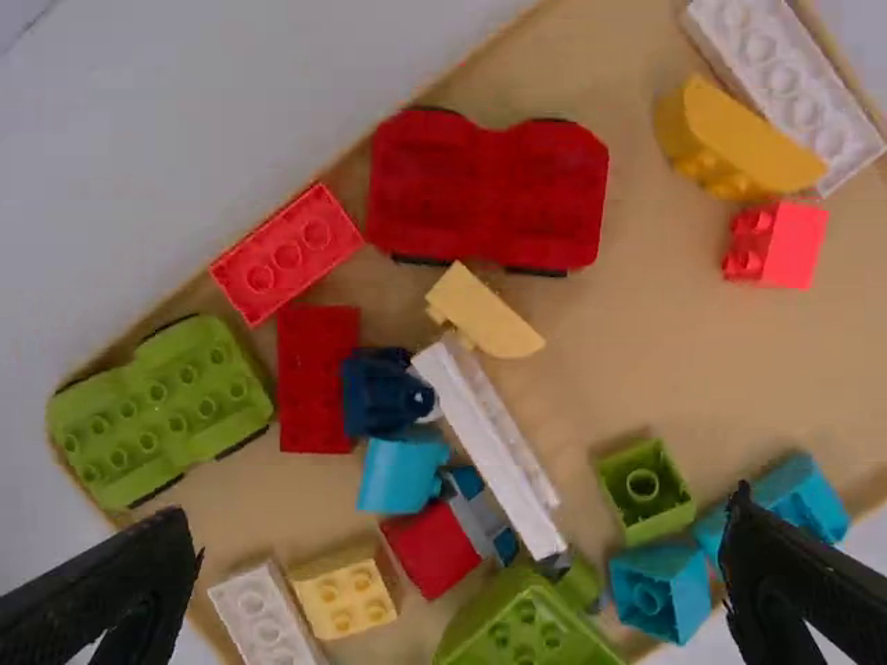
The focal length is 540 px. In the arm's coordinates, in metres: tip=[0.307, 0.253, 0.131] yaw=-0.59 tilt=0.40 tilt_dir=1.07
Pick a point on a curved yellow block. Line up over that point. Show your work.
Curved yellow block: pixel (488, 324)
Spot straight below the gripper: (468, 407)
Gap right in the picture ≈ 0.008 m
Gap up in the picture ≈ 0.032 m
Picture right, in the arm's axes = (cos(yaw), sin(yaw)) = (cos(-0.59), sin(-0.59)) = (0.831, -0.556)
Picture up, in the arm's axes = (-sin(yaw), cos(yaw)) = (0.556, 0.831)
Move = gap right × picture right + gap up × picture up = 0.008 × (0.831, -0.556) + 0.032 × (0.556, 0.831) = (0.024, 0.022) m
New position = tip + move = (0.307, 0.253) + (0.024, 0.022) = (0.331, 0.275) m
Distance to move = √(0.024² + 0.022²) = 0.033 m
Lined up before the move (within 0.02 m)? 0.033 ≥ 0.02, so no
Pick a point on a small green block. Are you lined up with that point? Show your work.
Small green block: pixel (647, 492)
Spot straight below the gripper: (468, 407)
Gap right in the picture ≈ 0.077 m
Gap up in the picture ≈ -0.042 m
Picture right, in the arm's axes = (cos(yaw), sin(yaw)) = (cos(-0.59), sin(-0.59)) = (0.831, -0.556)
Picture up, in the arm's axes = (-sin(yaw), cos(yaw)) = (0.556, 0.831)
Move = gap right × picture right + gap up × picture up = 0.077 × (0.831, -0.556) + (-0.042) × (0.556, 0.831) = (0.041, -0.078) m
New position = tip + move = (0.307, 0.253) + (0.041, -0.078) = (0.348, 0.175) m
Distance to move = √(0.041² + (-0.078)²) = 0.088 m
Lined up (within 0.02 m)? 0.088 ≥ 0.02, so no
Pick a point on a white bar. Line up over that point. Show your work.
White bar: pixel (756, 45)
Spot straight below the gripper: (468, 407)
Gap right in the picture ≈ 0.116 m
Gap up in the picture ≈ 0.145 m
Picture right, in the arm's axes = (cos(yaw), sin(yaw)) = (cos(-0.59), sin(-0.59)) = (0.831, -0.556)
Picture up, in the arm's axes = (-sin(yaw), cos(yaw)) = (0.556, 0.831)
Move = gap right × picture right + gap up × picture up = 0.116 × (0.831, -0.556) + 0.145 × (0.556, 0.831) = (0.177, 0.056) m
New position = tip + move = (0.307, 0.253) + (0.177, 0.056) = (0.484, 0.309) m
Distance to move = √(0.177² + 0.056²) = 0.186 m
Lined up before the move (within 0.02 m)? 0.186 ≥ 0.02, so no
